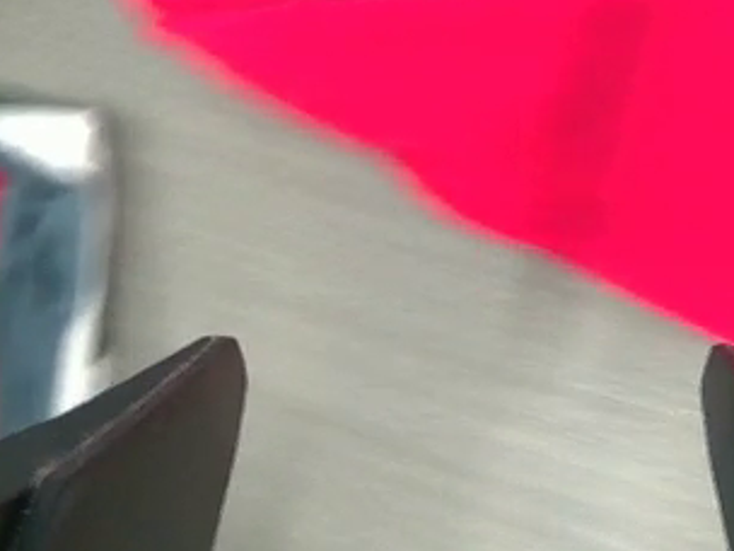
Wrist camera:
Checking pixel (100, 138) against pixel (105, 496), the one with less depth is pixel (105, 496).
Checking pixel (204, 508) against pixel (307, 83), the one with less depth is pixel (204, 508).
Checking pixel (264, 165) against pixel (179, 479), the one with less depth is pixel (179, 479).
In this image, the depth of pixel (298, 10) is roughly 32.1cm.
